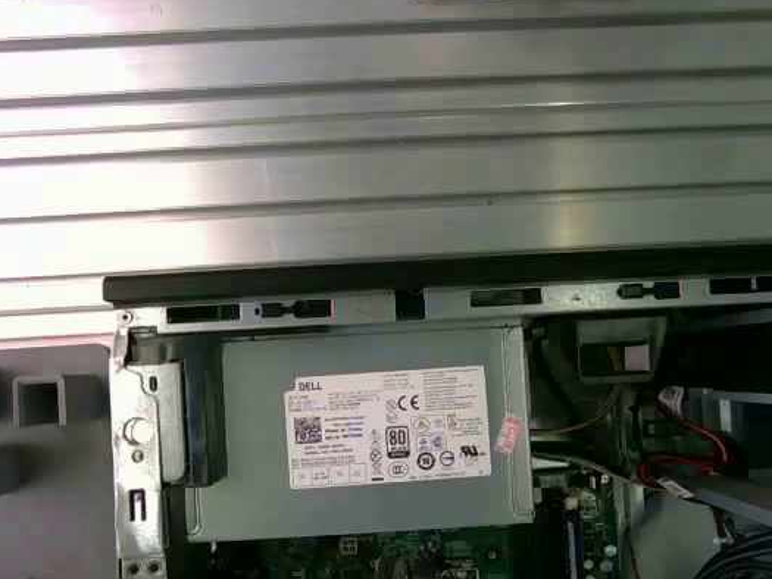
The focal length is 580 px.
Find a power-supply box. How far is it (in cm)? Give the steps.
Pixel: (365, 437)
Opposite edges: (225, 438), (527, 421)
Size in pixels = sqrt((527 - 225)^2 + (438 - 421)^2) = 302 px
Real size: about 11.5 cm
Distance = focal length * real size / size in pixels = 580 * 11.5 / 302 = 22.1 cm
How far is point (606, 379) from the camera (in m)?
0.23
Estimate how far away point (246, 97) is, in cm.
38.0
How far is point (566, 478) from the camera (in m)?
0.36
